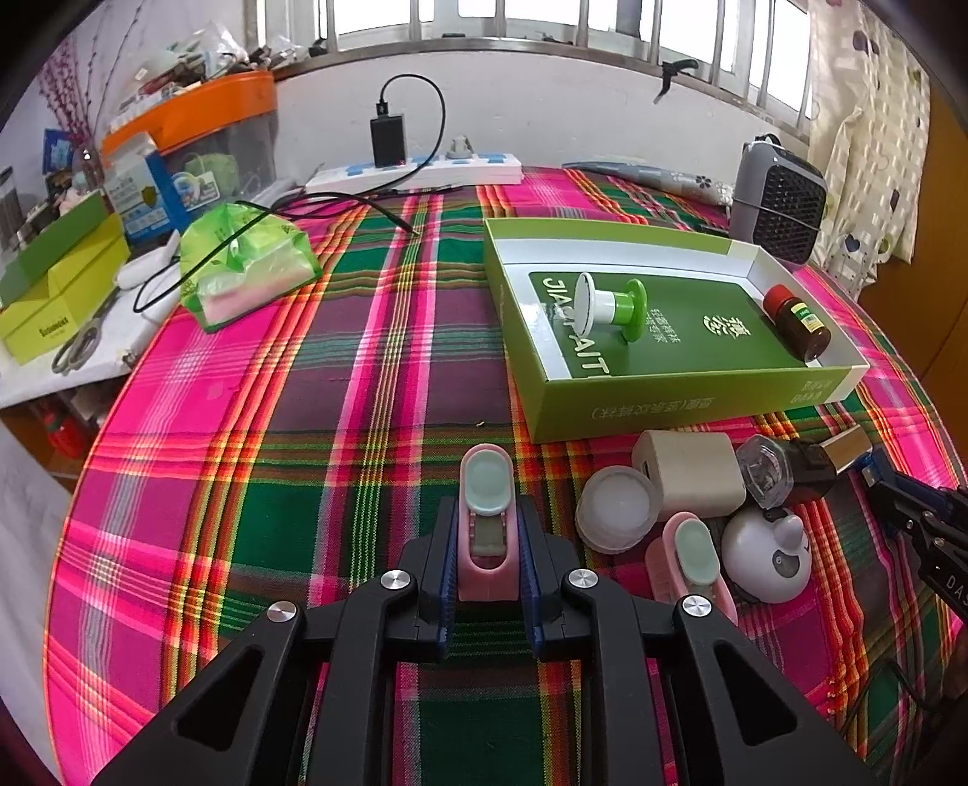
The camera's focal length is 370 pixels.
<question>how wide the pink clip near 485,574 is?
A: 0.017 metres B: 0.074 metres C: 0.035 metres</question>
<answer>A</answer>
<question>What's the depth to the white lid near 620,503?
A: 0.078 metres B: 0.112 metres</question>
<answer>B</answer>
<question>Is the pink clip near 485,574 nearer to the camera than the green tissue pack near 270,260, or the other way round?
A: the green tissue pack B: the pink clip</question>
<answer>B</answer>
